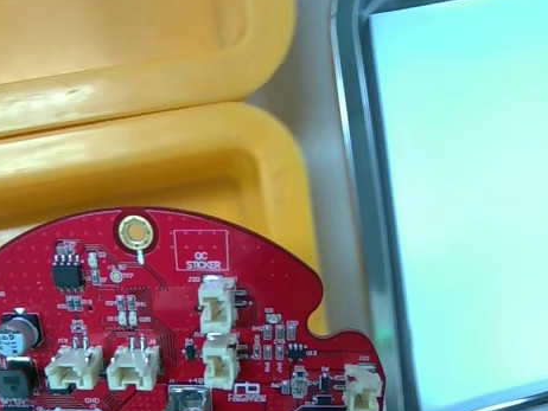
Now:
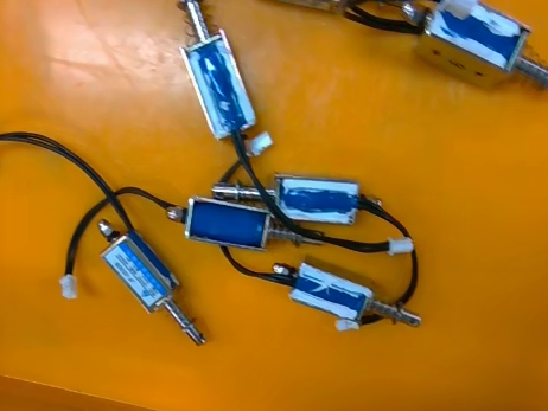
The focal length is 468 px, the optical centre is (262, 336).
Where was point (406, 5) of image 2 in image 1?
out of view
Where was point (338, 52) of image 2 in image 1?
out of view
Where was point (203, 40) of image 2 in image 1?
out of view
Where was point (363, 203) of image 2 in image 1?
out of view
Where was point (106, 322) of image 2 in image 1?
out of view
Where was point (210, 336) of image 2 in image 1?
out of view
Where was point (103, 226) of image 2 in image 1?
out of view
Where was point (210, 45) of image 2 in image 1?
out of view
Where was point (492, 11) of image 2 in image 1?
out of view
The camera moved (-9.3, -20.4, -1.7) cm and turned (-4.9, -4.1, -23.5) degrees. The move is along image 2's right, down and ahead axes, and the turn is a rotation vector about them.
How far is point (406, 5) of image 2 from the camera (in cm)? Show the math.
Match in image 1: out of view, so can't triangulate
Depth by eye ~ 14.6 cm
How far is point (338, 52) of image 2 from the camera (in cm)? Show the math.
Match in image 1: out of view, so can't triangulate
Depth by eye ~ 16.0 cm
